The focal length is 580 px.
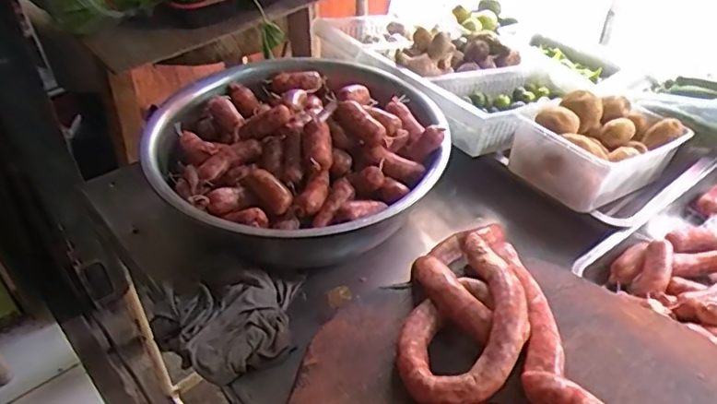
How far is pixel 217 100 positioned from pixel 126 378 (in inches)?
36.19

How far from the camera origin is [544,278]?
57.5 cm

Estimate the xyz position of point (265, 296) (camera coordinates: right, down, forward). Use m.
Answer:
(-0.102, 0.104, 0.642)

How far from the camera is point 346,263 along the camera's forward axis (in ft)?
2.30

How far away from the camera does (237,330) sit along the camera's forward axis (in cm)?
61.4

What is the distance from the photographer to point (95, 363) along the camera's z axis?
1.43m

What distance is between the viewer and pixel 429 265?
0.55 metres

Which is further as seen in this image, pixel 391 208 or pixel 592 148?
pixel 592 148

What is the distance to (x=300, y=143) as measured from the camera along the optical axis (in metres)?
0.68

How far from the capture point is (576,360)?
50.9cm

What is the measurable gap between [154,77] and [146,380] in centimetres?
74.8

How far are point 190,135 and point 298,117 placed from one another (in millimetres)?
168

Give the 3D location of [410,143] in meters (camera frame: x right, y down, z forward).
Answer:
(0.065, -0.074, 0.734)

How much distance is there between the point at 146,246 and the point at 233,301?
0.667 ft

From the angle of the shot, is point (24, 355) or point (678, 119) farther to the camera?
point (24, 355)

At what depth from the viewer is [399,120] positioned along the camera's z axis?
0.71 metres

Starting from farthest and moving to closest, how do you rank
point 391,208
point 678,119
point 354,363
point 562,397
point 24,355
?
point 24,355, point 678,119, point 391,208, point 354,363, point 562,397

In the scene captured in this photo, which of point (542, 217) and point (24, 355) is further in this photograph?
point (24, 355)

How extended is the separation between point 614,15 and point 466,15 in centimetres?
132.6

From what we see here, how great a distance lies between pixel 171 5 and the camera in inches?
34.72

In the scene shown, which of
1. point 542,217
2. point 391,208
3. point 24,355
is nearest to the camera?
point 391,208

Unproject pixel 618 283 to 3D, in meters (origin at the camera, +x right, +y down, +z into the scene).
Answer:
(0.307, 0.096, 0.689)

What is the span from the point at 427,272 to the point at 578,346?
14.8 centimetres
